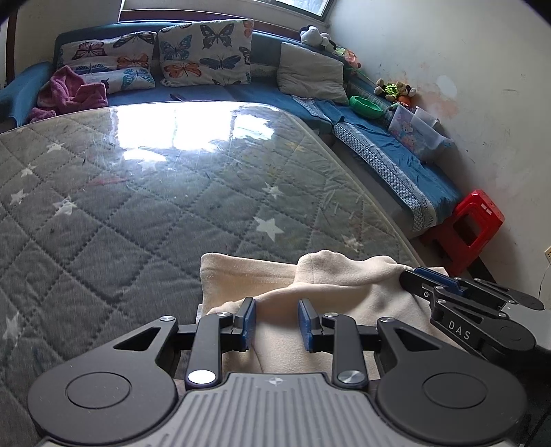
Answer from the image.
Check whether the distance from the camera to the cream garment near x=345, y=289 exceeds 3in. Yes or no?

yes

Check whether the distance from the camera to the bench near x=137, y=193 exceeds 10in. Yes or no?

no

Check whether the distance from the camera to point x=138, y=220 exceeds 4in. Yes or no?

yes

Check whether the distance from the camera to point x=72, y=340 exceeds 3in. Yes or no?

yes

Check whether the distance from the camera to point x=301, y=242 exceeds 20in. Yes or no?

no

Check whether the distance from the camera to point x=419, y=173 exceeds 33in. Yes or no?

yes

